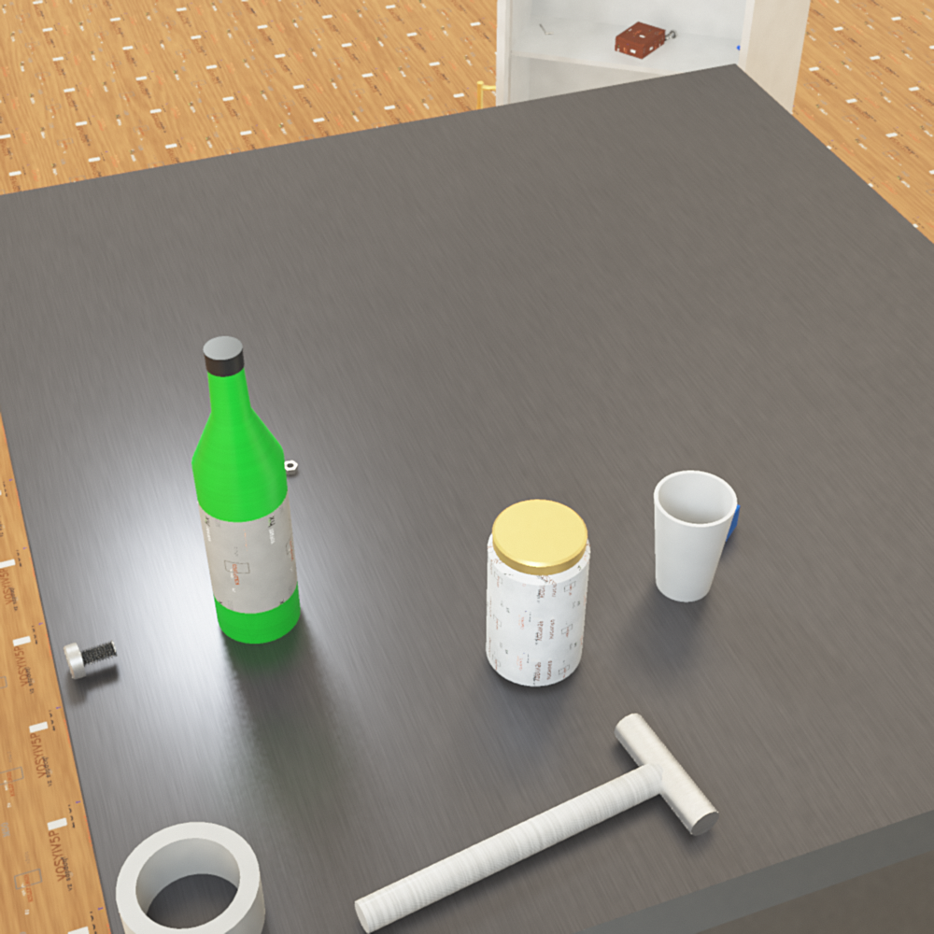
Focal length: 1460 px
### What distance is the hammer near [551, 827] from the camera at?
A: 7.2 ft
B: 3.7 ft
B

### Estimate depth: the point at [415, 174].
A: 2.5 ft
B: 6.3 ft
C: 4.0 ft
B

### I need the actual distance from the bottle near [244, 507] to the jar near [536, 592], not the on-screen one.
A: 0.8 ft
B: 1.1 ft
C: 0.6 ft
A

